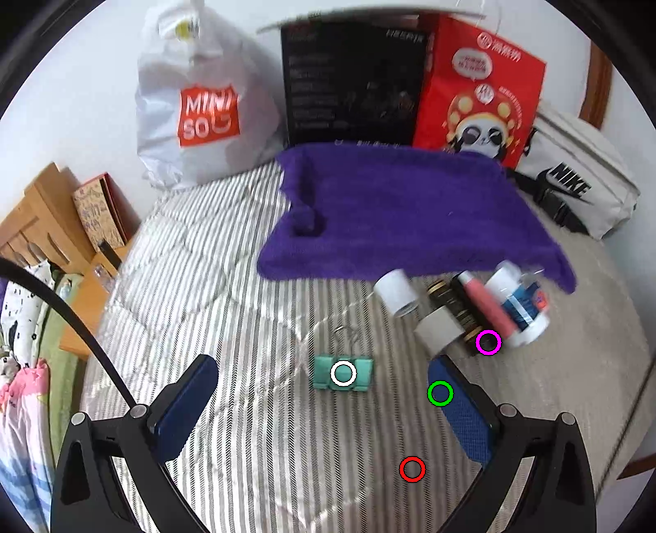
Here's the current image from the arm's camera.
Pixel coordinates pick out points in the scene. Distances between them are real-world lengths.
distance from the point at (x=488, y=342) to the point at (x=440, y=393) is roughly 12.6 centimetres
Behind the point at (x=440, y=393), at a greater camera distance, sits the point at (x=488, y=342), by 8.6 centimetres.
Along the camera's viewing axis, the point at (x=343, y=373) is 17.0 centimetres out.
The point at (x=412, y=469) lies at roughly 13.5 centimetres from the camera.
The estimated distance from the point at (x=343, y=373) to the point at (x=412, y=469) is 9.1 centimetres.
